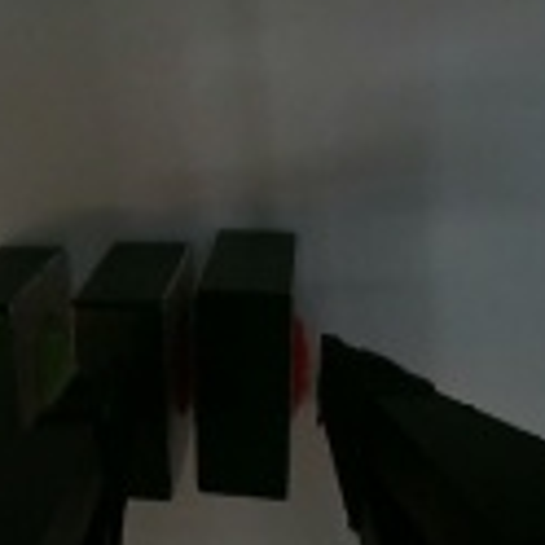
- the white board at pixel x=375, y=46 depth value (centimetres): 17
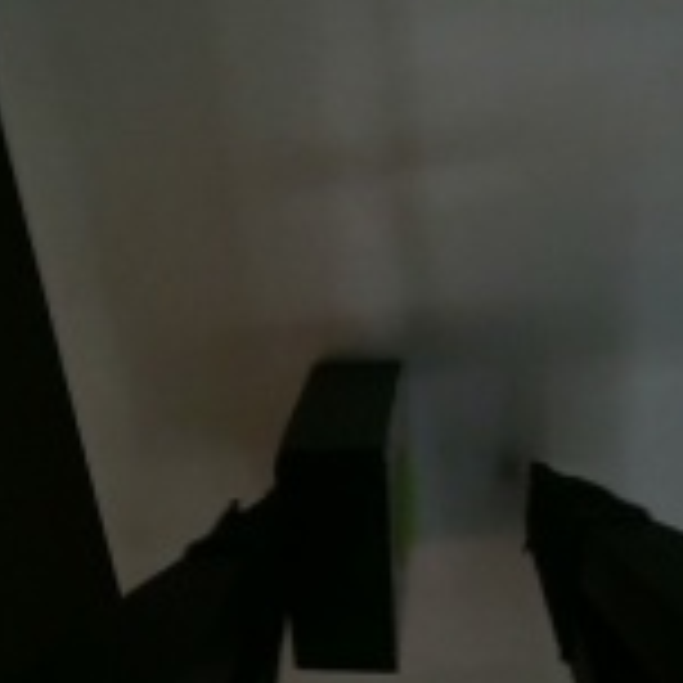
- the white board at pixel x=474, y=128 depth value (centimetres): 14
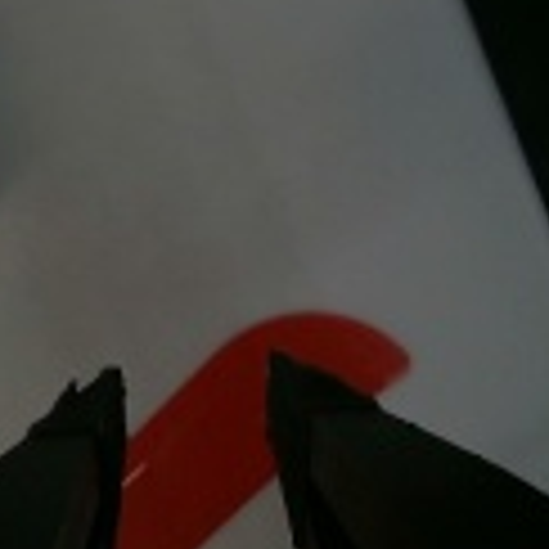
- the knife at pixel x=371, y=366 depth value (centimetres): 25
